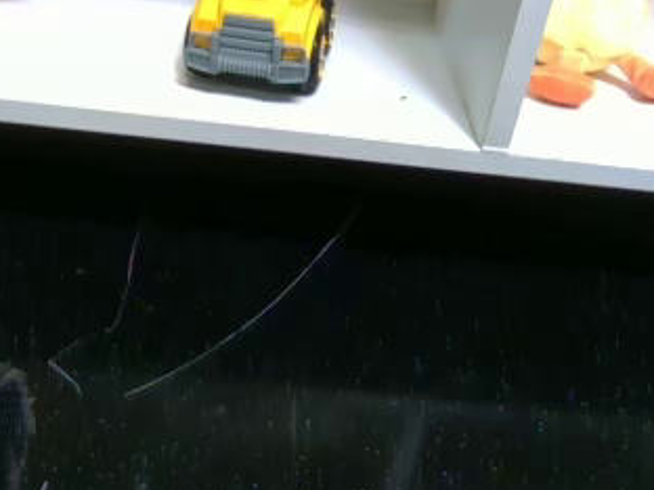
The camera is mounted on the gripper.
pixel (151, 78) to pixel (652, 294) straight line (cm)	29.7
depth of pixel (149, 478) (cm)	25.8
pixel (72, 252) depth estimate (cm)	35.3
